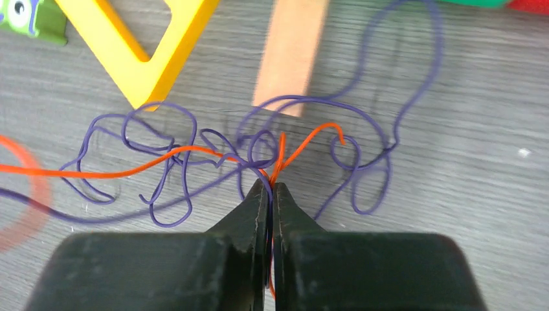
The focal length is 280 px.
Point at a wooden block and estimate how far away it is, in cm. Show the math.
Location: (298, 17)
Opposite edges: (265, 46), (315, 58)
Span in the image = √((315 − 265)² + (58 − 46)²) = 51 px
Real span ≈ 2.6 cm
Depth = focal length × real span / span in the image = 280 × 2.6 / 51 = 14.3 cm
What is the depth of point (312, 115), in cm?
15.2
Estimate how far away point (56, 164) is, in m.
0.200
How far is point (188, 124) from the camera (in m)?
0.171
